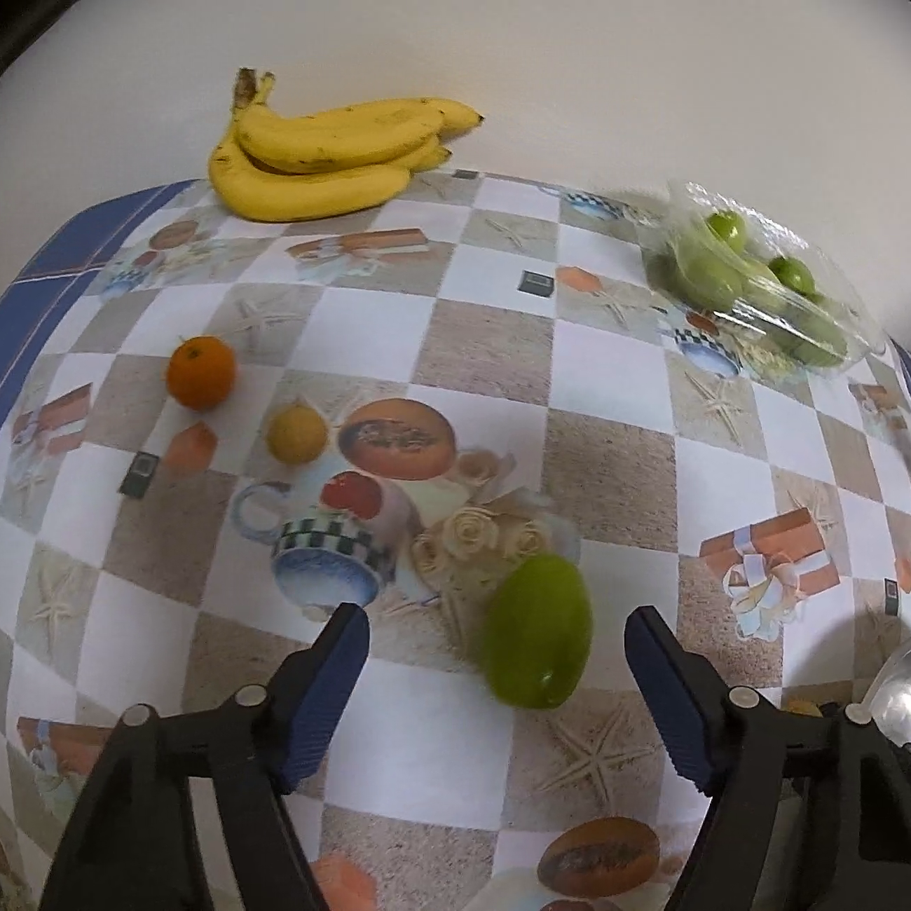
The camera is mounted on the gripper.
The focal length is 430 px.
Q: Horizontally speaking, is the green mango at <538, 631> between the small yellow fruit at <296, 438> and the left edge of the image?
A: No
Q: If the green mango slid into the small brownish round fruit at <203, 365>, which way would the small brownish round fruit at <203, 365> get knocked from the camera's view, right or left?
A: Left
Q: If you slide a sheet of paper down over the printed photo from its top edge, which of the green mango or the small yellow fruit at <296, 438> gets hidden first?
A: The small yellow fruit
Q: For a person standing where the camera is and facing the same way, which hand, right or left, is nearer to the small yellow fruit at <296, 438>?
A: Left
